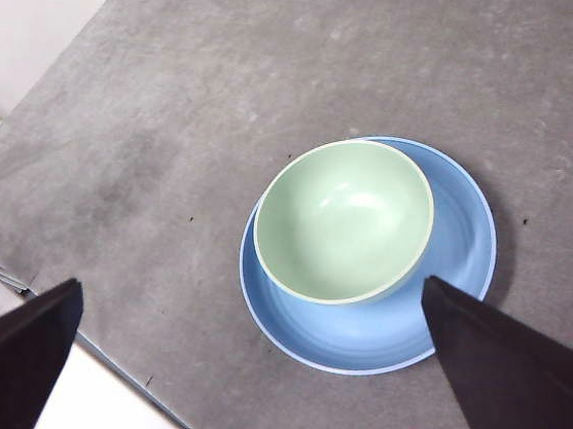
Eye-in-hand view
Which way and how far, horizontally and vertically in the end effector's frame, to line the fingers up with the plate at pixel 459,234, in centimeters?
15.6 centimeters right, 9.2 centimeters down
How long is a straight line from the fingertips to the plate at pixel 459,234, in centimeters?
27.6 centimeters
